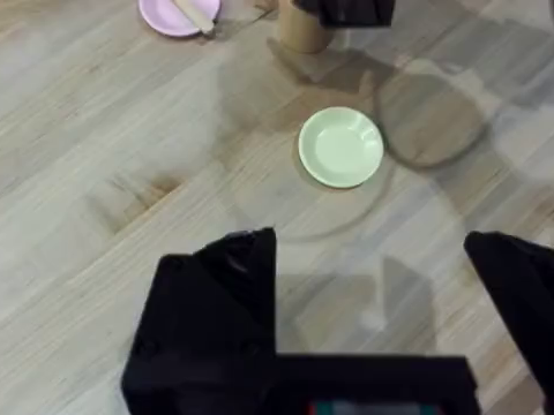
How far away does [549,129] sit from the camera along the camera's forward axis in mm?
419

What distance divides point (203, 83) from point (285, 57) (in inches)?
3.40

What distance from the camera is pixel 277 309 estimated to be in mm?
367

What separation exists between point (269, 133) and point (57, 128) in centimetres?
19.9

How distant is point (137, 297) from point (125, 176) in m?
0.11

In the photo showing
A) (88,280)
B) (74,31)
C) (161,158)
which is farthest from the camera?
(74,31)

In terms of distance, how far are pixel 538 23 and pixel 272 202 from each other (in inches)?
13.53

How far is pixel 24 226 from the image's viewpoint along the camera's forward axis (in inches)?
14.64

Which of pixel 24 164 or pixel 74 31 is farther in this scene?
pixel 74 31

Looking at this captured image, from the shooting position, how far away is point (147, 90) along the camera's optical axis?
1.337ft

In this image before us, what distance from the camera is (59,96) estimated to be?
0.40 meters

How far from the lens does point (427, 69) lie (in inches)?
16.84

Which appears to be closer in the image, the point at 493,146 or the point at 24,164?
the point at 24,164

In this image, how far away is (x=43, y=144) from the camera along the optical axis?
1.280 feet

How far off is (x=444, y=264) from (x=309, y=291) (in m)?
0.13

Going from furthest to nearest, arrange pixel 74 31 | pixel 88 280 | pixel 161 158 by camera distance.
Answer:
pixel 74 31 > pixel 161 158 > pixel 88 280

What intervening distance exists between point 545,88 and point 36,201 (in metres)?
0.51

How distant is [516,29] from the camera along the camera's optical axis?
44.4 centimetres

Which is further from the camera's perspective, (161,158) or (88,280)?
(161,158)

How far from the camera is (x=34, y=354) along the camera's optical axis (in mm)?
348

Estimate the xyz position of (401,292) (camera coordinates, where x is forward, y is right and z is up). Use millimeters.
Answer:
(375, 111, -76)

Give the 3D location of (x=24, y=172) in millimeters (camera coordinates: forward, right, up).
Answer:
(383, -230, 32)

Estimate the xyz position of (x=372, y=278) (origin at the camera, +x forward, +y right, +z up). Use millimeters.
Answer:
(376, 85, -64)
